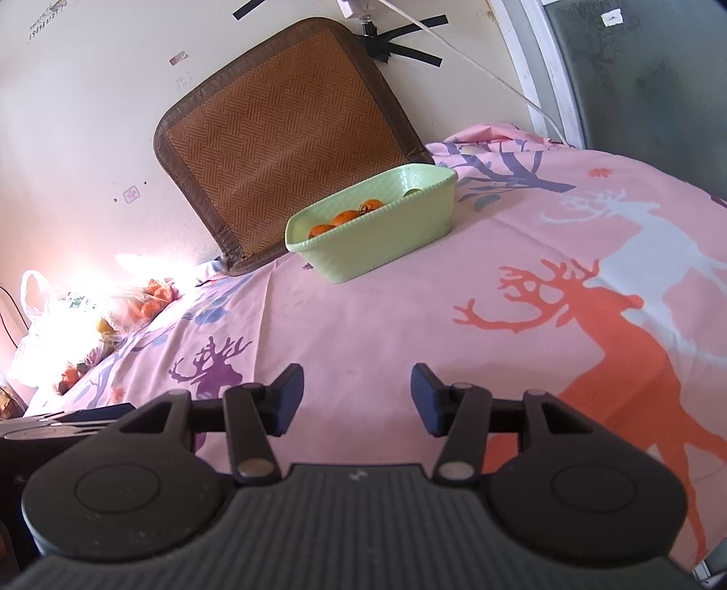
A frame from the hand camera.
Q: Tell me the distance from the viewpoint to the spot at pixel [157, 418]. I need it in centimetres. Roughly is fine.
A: 7
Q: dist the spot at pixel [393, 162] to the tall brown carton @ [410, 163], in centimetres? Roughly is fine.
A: Tall brown carton not found.
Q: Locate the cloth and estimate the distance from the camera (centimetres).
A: [408, 326], 22 centimeters
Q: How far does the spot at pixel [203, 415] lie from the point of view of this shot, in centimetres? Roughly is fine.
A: 9
